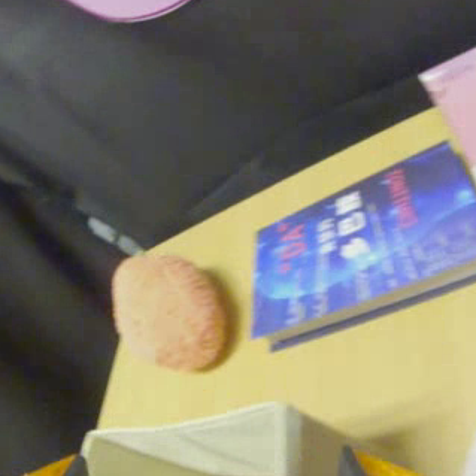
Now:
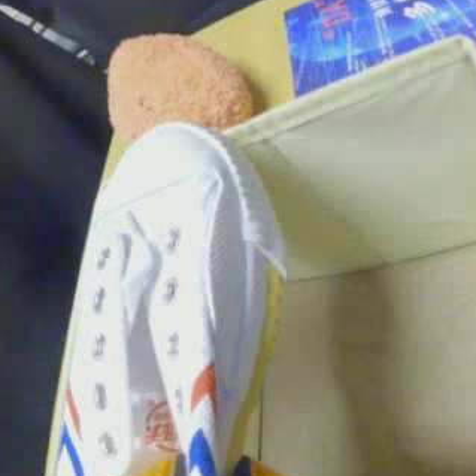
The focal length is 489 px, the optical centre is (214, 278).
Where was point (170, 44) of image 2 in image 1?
[160, 270]
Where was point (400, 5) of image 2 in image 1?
[342, 240]
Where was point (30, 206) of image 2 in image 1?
[59, 373]
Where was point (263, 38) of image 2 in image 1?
[244, 244]
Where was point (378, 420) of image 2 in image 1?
out of view
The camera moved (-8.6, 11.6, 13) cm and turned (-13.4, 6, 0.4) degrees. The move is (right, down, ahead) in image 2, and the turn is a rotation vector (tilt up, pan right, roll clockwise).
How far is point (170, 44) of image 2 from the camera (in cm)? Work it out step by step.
Same point in image 1: (160, 270)
Lens distortion: too large to triangulate
Depth ≈ 41.7 cm
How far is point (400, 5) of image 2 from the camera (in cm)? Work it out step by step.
Same point in image 1: (342, 240)
Lens distortion: too large to triangulate
Depth ≈ 34.5 cm
